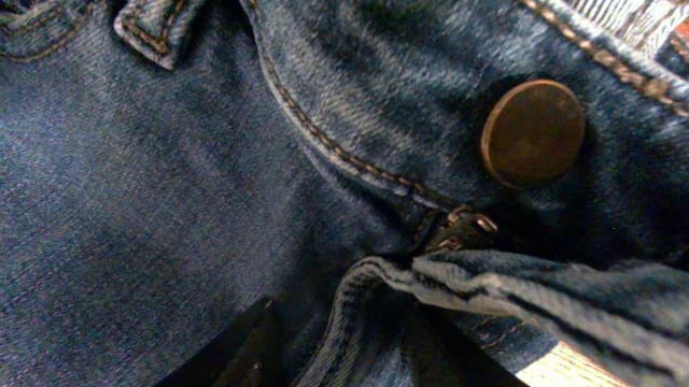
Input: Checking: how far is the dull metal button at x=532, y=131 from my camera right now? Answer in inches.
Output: 3.2 in
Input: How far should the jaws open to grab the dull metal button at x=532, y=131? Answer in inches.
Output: 0.9 in
